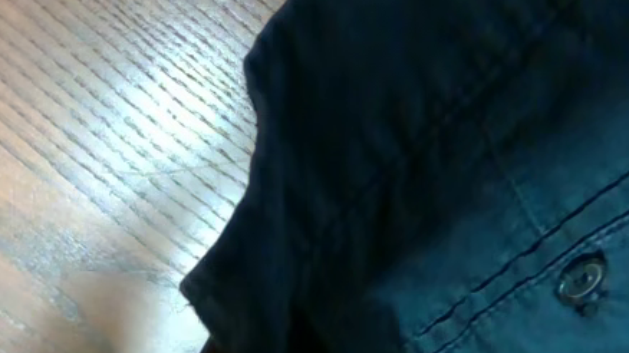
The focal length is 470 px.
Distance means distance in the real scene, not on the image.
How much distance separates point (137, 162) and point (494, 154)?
0.122 meters

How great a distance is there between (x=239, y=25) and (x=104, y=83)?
1.99 inches

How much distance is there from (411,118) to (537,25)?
1.79 inches

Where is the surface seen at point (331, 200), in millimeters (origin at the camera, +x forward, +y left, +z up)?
(162, -5, -8)

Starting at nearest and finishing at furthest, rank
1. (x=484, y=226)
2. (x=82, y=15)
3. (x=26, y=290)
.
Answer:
(x=82, y=15) → (x=484, y=226) → (x=26, y=290)

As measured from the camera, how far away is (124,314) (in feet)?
0.631

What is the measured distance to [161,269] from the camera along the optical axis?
0.180 m

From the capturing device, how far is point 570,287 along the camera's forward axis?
177mm

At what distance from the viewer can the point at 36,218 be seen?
17.3 centimetres

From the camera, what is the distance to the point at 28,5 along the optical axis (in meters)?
0.137

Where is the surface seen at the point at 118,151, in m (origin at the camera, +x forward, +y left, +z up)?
(0.159, 0.070, 0.009)

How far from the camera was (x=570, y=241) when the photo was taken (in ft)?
0.559

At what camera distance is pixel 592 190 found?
0.164 metres

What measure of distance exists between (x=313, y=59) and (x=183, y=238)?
8.3 cm

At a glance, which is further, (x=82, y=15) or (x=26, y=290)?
(x=26, y=290)

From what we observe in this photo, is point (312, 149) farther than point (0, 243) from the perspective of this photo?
No

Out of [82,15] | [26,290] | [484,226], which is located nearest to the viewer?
[82,15]

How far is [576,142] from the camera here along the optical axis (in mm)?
157

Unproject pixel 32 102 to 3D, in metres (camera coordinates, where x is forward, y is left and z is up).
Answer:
(0.151, 0.098, 0.026)

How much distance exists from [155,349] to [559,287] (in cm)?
16.2

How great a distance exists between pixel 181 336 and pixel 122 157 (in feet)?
0.277

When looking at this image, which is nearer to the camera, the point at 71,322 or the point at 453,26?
the point at 453,26

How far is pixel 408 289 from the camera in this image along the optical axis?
0.177 metres
